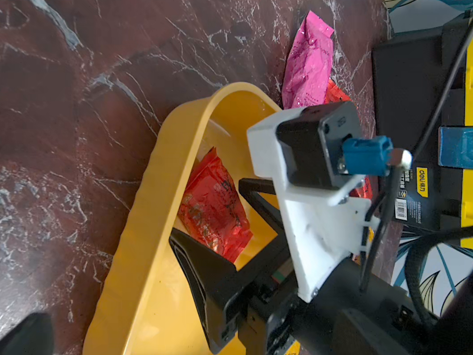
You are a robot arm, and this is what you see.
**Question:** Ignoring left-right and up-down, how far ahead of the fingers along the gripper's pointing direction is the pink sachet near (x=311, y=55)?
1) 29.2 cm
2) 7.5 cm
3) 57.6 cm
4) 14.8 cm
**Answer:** 1)

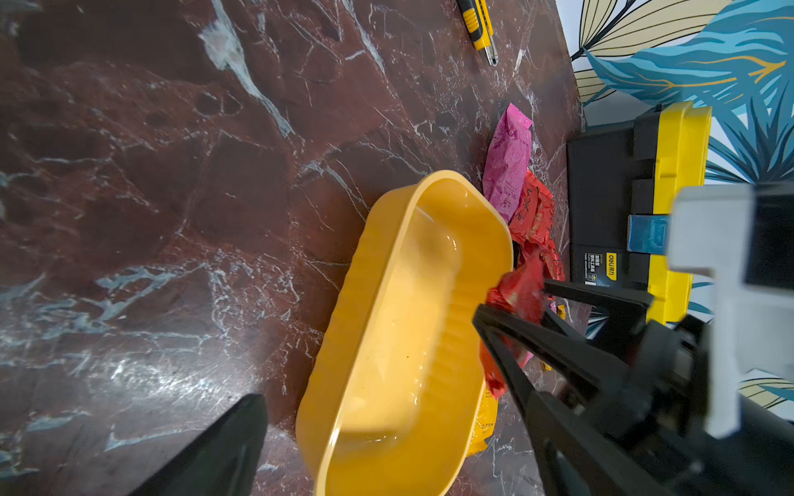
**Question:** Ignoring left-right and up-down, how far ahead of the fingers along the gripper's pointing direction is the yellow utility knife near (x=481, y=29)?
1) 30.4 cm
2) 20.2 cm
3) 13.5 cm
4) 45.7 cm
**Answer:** 1)

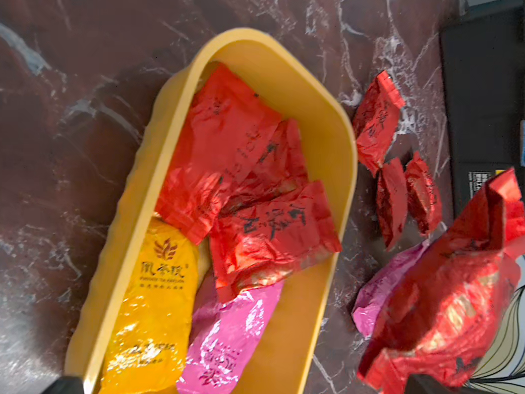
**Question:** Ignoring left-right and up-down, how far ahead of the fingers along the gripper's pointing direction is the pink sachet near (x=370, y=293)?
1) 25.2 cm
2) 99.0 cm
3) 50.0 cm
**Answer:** 1)

